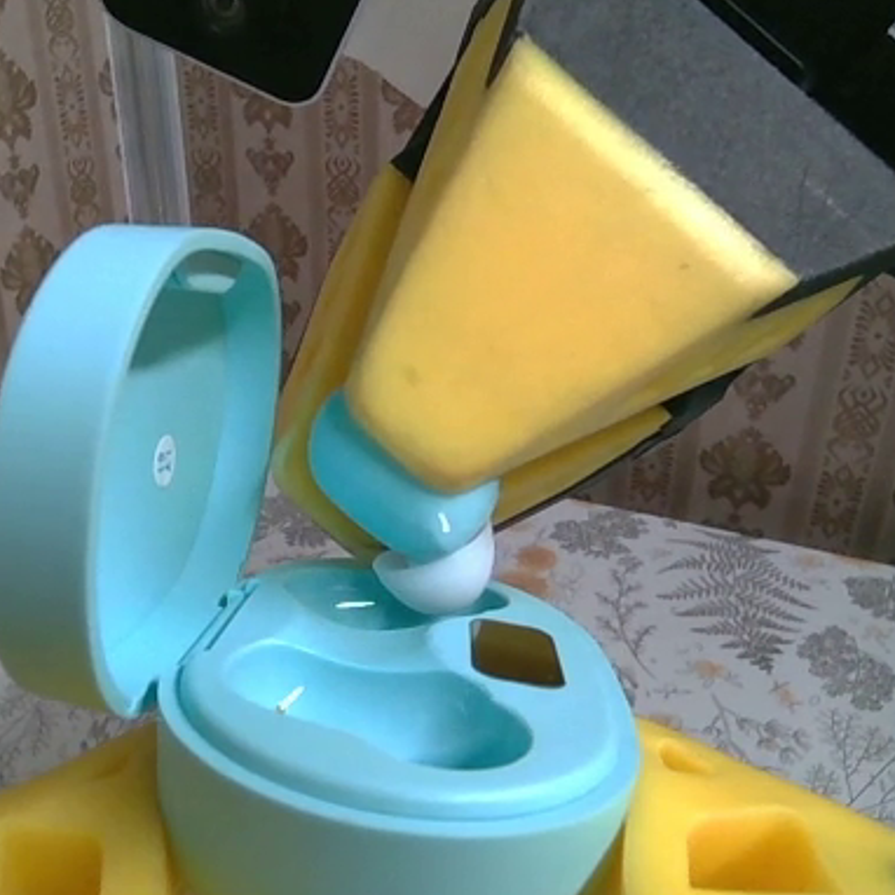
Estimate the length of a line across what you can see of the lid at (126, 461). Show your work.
True size ≈ 3.5 cm
Endpoints: (92, 706), (160, 228)
Size in pixels = √((160 - 92)² + (706 - 228)²) = 483 px
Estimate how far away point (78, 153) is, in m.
0.771
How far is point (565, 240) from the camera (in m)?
0.083
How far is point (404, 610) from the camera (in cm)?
9.6
